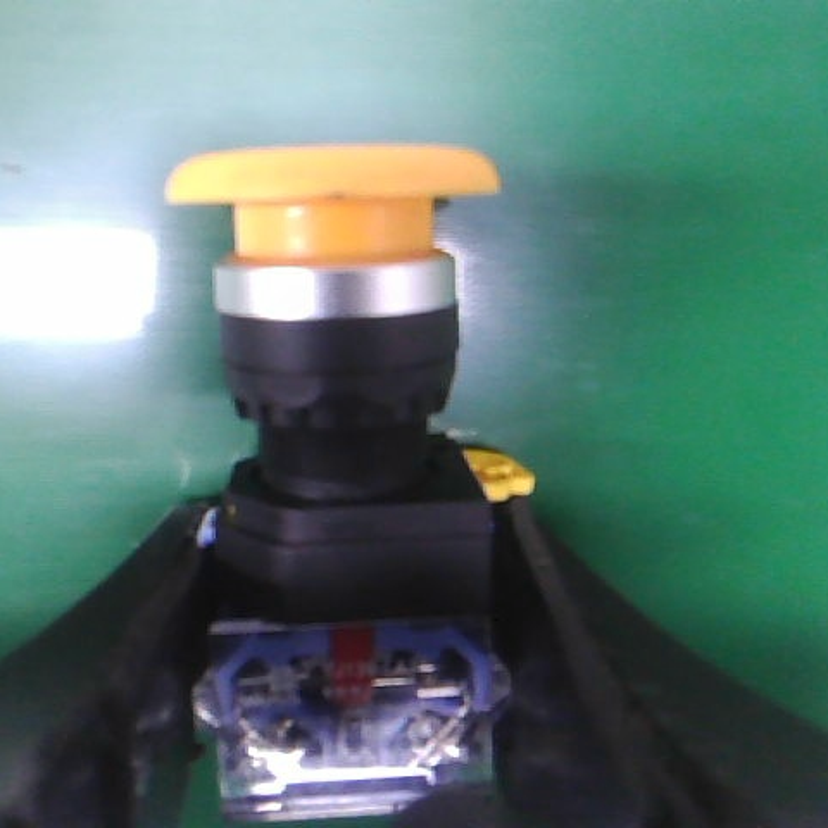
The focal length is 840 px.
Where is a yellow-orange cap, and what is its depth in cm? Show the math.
Position in the image: (332, 173)
Endpoints: (332, 147), (332, 261)
Apparent span = 261 - 147 = 114 px
True span ≈ 1.2 cm
Distance = focal length × true span / apparent span = 840 × 1.2 / 114 = 8.8 cm
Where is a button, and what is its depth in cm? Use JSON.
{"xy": [332, 311], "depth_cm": 9.3}
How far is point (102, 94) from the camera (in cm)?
11.8
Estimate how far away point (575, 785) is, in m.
0.087
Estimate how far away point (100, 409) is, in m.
0.124
